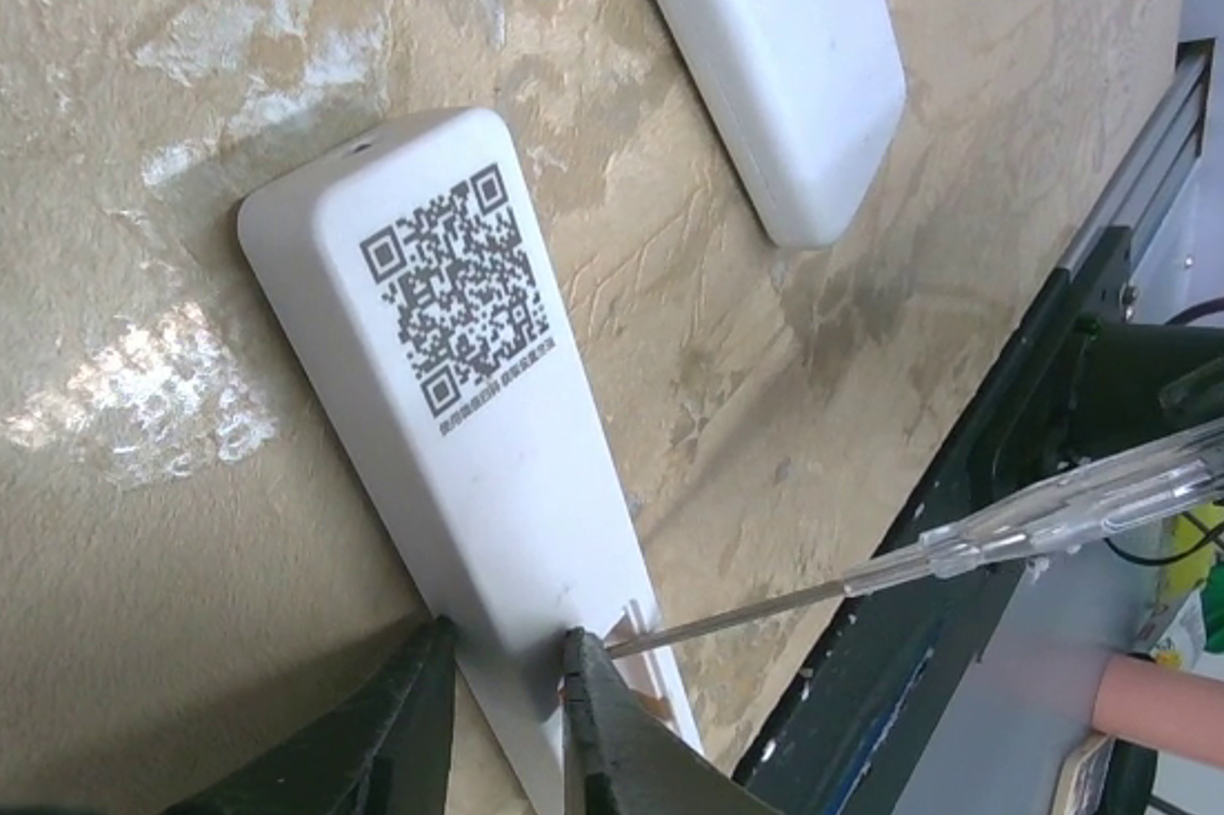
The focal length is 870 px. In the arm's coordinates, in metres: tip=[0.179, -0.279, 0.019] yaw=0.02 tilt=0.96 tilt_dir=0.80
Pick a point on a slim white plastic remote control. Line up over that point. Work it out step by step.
Slim white plastic remote control: at (398, 256)
Spot straight below the gripper: (506, 649)
Error right in the image ≈ -0.028 m
Error up in the image ≈ 0.063 m
Image right, in the arm's axes = (cos(yaw), sin(yaw)) = (cos(0.02), sin(0.02)) = (1.000, 0.020)
Image up, in the arm's axes = (-sin(yaw), cos(yaw)) = (-0.020, 1.000)
Move = error right · image right + error up · image up = -0.028 · (1.000, 0.020) + 0.063 · (-0.020, 1.000) = (-0.029, 0.062) m
Goal = tip + move = (0.179, -0.279) + (-0.029, 0.062) = (0.150, -0.217) m
Length of the move = √((-0.029)² + 0.062²) = 0.068 m
Lined up before the move (within 0.02 m)? 0.068 ≥ 0.02, so no
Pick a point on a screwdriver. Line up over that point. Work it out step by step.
Screwdriver: at (1096, 500)
Spot straight below the gripper: (506, 649)
Error right in the image ≈ 0.065 m
Error up in the image ≈ 0.027 m
Image right, in the arm's axes = (cos(yaw), sin(yaw)) = (cos(0.02), sin(0.02)) = (1.000, 0.020)
Image up, in the arm's axes = (-sin(yaw), cos(yaw)) = (-0.020, 1.000)
Move = error right · image right + error up · image up = 0.065 · (1.000, 0.020) + 0.027 · (-0.020, 1.000) = (0.064, 0.028) m
Goal = tip + move = (0.179, -0.279) + (0.064, 0.028) = (0.243, -0.251) m
Length of the move = √(0.064² + 0.028²) = 0.070 m
Lined up before the move (within 0.02 m)? 0.070 ≥ 0.02, so no
